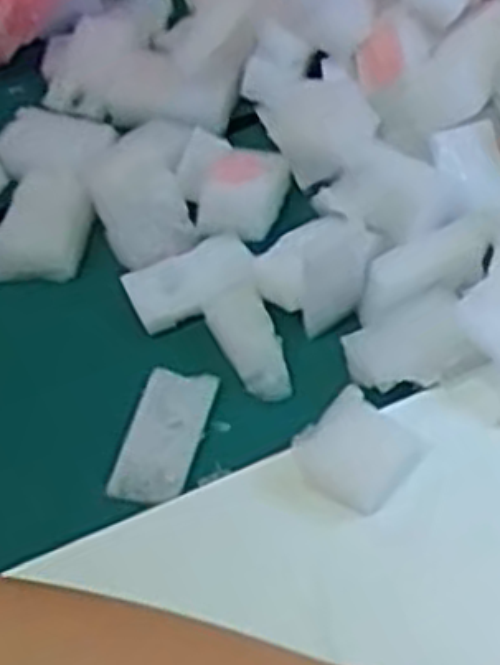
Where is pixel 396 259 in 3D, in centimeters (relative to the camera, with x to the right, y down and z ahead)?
(5.8, -2.8, 44.4)

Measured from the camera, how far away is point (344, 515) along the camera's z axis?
397 millimetres

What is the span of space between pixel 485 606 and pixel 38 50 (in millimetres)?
350

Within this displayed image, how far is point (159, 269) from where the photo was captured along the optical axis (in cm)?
47.8

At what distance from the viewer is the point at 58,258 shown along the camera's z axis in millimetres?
491

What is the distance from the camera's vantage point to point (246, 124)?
53.9 cm

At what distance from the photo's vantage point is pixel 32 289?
502 mm

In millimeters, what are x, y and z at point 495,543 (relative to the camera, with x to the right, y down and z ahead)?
(87, 75, 390)

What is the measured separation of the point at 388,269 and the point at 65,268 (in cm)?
14.1

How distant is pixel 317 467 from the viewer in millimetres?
404

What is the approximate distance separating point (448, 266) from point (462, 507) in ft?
0.33

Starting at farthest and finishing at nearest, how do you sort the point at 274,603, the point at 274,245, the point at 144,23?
1. the point at 144,23
2. the point at 274,245
3. the point at 274,603

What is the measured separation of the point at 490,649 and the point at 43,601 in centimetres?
15.6

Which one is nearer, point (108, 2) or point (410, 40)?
point (410, 40)

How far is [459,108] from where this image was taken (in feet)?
1.55

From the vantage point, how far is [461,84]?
0.48m

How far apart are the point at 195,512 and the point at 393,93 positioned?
0.21 m

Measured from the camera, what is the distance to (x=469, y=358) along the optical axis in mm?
425

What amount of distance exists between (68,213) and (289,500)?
0.541 ft

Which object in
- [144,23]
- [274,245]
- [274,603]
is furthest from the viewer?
[144,23]

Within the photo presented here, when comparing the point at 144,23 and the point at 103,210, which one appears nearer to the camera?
the point at 103,210

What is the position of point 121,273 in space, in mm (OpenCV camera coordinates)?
(-53, -24, 482)

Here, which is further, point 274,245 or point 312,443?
point 274,245
